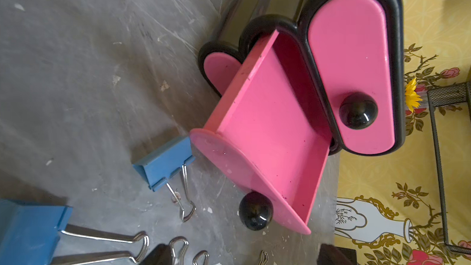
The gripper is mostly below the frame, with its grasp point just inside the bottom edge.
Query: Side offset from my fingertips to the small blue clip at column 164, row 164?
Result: Left: 2.7 in.
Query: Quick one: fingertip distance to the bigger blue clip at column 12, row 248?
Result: ~4.7 in.
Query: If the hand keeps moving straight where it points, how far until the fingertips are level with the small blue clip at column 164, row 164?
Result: ~3.4 in.
